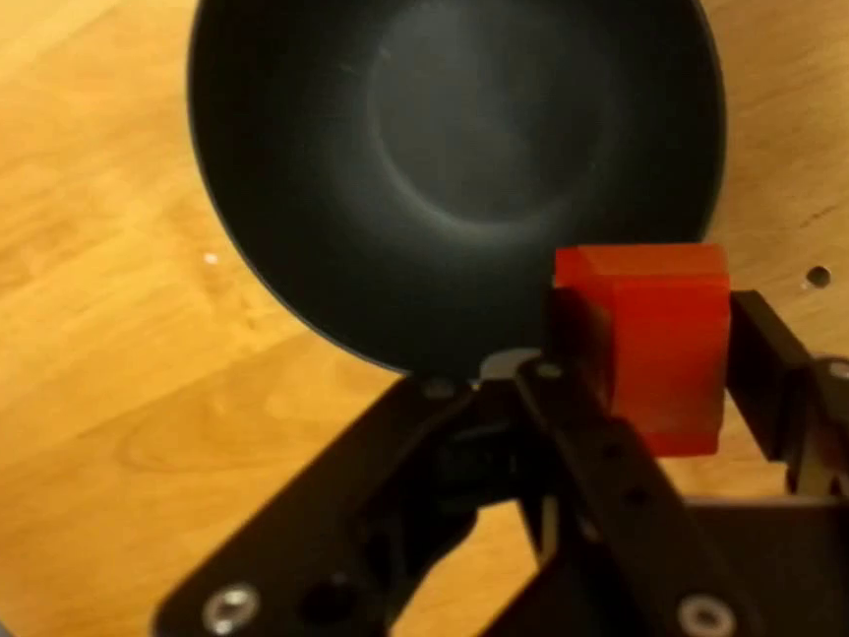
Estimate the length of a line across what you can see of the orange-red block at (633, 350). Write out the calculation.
Actual size: about 3.3 cm
Edges: (560, 350), (728, 350)
Size in the image = 728 - 560 = 168 px
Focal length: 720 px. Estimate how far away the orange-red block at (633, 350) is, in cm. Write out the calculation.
Depth = focal length * actual size / size in the image = 720 * 3.3 / 168 = 14.1 cm
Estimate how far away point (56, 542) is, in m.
0.42
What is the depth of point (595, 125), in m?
0.28
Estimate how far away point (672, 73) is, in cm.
23.2
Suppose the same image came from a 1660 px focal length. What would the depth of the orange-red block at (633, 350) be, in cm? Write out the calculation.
Depth = focal length * actual size / size in the image = 1660 * 3.3 / 168 = 32.6 cm
